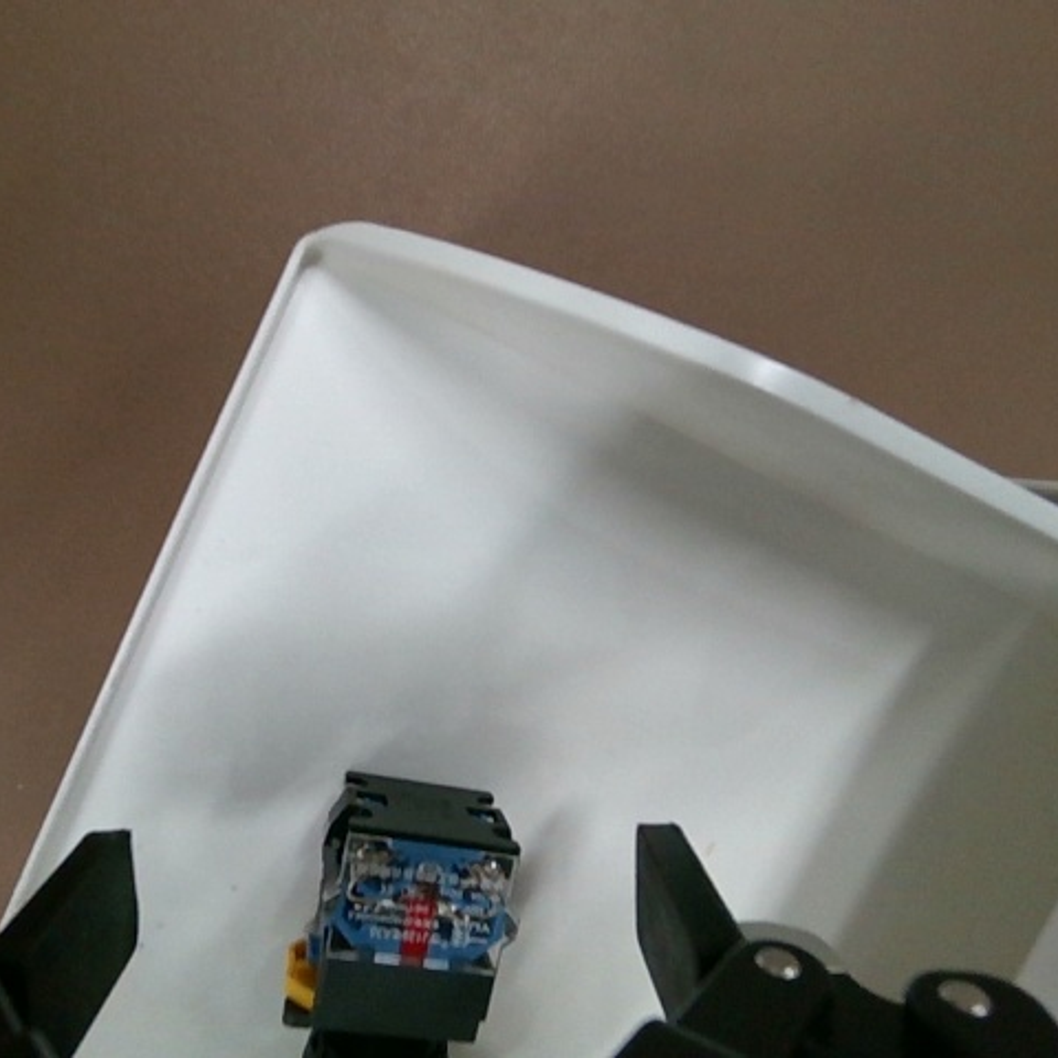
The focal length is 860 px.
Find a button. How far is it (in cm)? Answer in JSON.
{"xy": [417, 913], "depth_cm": 16.9}
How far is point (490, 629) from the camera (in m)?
0.187
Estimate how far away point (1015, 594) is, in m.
0.171
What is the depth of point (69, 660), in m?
0.249
